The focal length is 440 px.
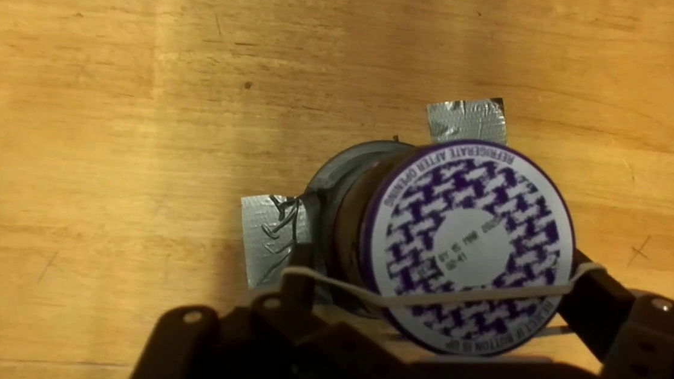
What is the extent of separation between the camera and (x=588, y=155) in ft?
0.923

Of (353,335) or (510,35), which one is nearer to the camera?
(353,335)

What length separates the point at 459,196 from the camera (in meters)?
0.139

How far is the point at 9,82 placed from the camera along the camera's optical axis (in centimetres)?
25.0

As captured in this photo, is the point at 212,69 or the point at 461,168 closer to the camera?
the point at 461,168

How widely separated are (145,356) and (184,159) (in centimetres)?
17.7

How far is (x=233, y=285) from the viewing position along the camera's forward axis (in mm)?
256

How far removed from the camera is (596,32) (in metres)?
0.285

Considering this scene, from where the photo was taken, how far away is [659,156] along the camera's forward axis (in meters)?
0.286

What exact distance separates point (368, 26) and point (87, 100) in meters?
0.167

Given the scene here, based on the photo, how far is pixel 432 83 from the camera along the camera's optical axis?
27.3 centimetres

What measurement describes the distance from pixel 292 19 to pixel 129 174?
130mm

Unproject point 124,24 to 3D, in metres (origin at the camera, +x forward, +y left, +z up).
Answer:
(0.257, 0.120, 0.094)

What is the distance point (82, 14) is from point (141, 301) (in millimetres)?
165

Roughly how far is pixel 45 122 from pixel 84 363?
0.442 feet

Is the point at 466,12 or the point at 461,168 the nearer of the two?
the point at 461,168

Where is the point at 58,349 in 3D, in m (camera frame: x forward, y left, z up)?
(0.245, 0.151, -0.088)

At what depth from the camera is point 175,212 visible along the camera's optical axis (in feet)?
0.836

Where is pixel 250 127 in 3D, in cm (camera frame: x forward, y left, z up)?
(26.1, 5.1, 3.6)

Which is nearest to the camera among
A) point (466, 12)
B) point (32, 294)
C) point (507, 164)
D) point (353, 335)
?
point (353, 335)

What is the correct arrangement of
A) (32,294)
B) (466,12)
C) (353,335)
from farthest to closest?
1. (466,12)
2. (32,294)
3. (353,335)

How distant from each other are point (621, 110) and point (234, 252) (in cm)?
26.0

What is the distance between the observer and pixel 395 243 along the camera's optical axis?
135 millimetres
